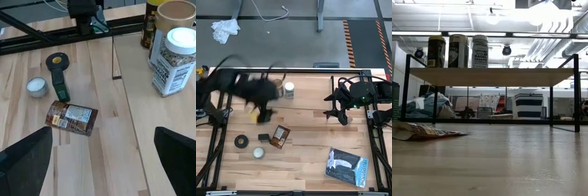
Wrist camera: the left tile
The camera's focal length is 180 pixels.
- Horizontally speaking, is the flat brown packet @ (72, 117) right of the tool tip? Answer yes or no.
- no
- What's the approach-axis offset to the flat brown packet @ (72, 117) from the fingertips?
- 33.9 cm
